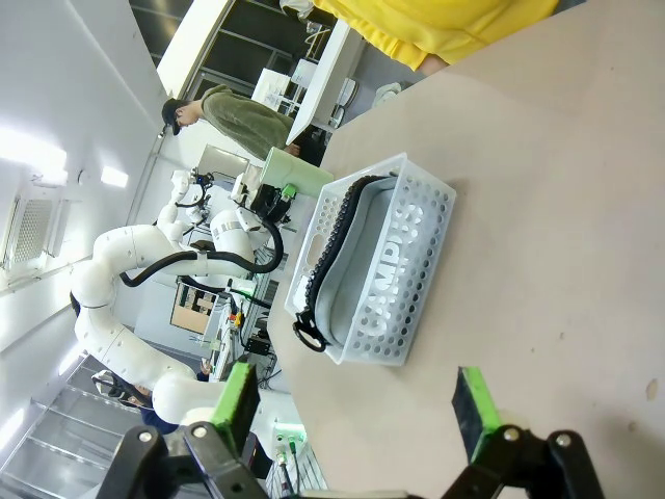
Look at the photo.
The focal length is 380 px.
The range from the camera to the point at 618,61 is 0.20 meters.
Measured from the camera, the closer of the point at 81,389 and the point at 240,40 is the point at 81,389.
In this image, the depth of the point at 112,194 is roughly 3.87 meters.
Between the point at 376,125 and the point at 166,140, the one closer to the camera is the point at 376,125.
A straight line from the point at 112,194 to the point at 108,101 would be 1.37 meters long.
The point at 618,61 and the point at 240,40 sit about 5.83 meters from each other.
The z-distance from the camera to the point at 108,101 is 2.83 meters.
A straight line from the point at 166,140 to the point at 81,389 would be 3.57 meters long.
